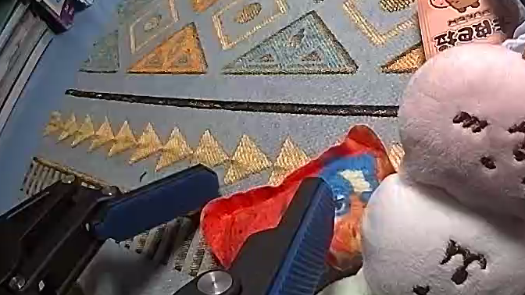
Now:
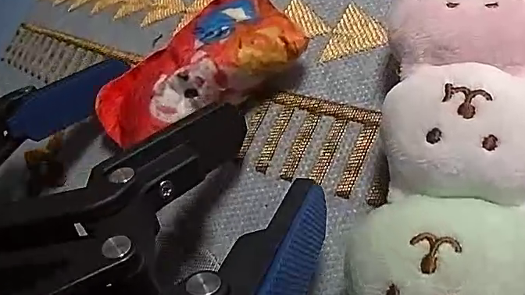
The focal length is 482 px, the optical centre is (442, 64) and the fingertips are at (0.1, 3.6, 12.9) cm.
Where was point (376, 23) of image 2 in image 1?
[306, 155]
